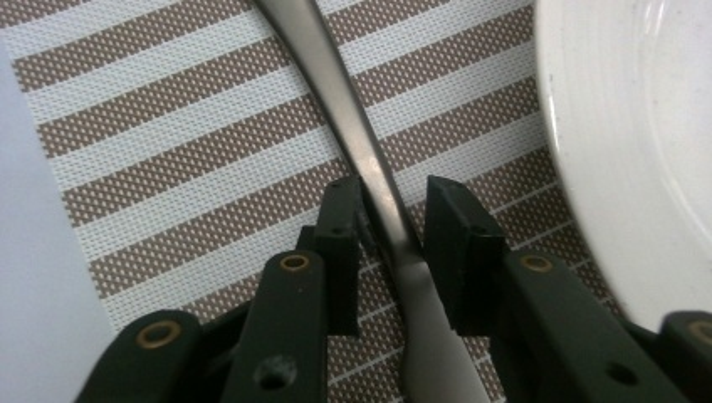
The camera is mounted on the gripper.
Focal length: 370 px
<question>Report the depth value at the surface at (249, 68). (Unit: millimeters) Return JSON.</question>
<answer>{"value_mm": 116}</answer>
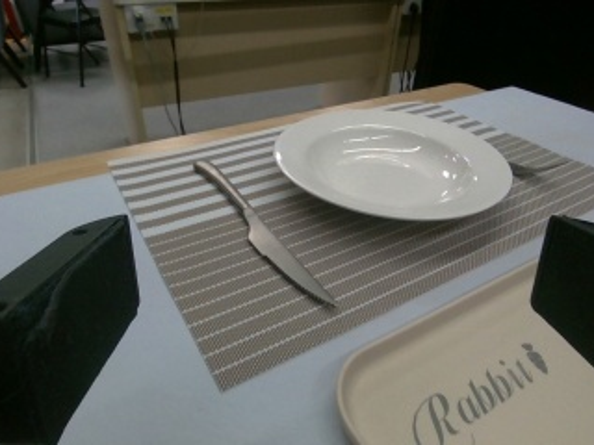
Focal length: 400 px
<question>Report the depth value at the surface at (199, 238). (Unit: millimeters) Return JSON.</question>
<answer>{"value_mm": 319}</answer>
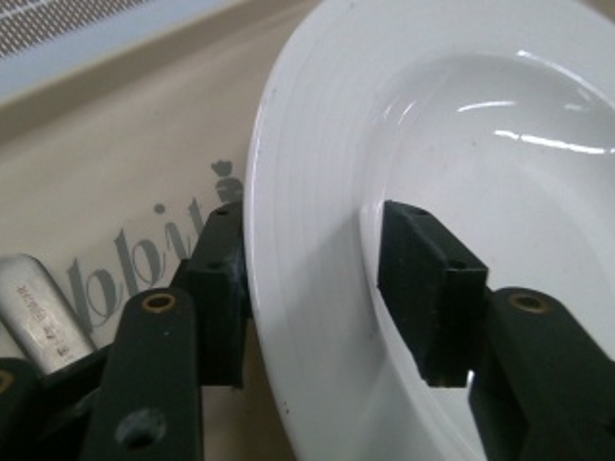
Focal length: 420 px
<question>Report the depth value at the surface at (108, 260). (Unit: millimeters) Return JSON.</question>
<answer>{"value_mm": 103}</answer>
